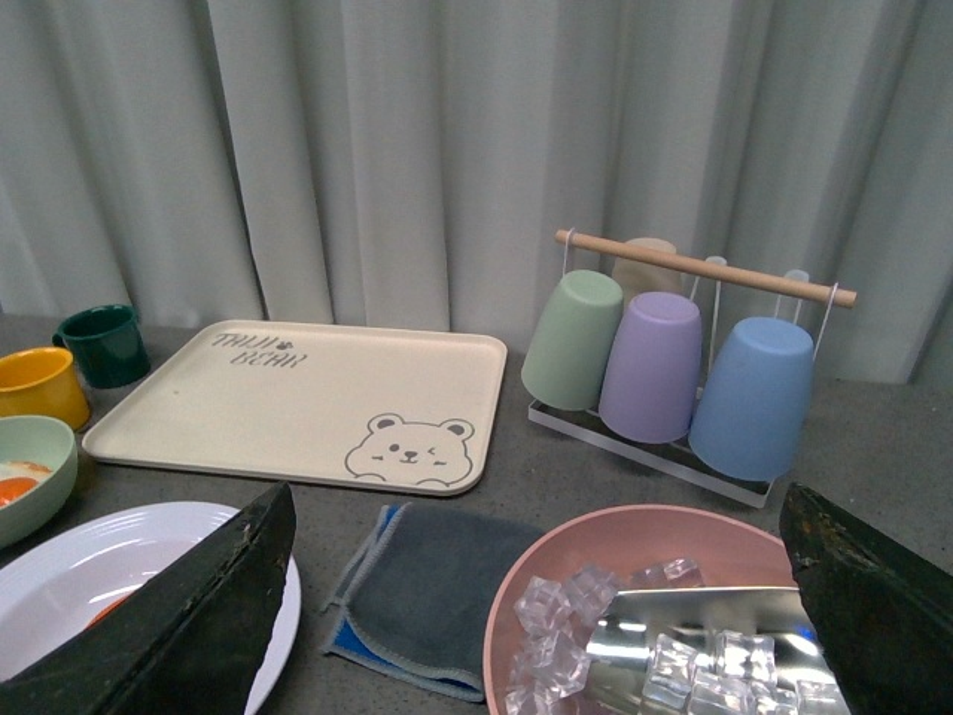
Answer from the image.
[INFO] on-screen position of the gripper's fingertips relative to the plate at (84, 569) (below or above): above
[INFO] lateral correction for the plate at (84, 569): left
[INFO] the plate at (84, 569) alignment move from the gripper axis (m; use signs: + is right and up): (-0.279, -0.254)
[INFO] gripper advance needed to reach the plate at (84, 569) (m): 0.202
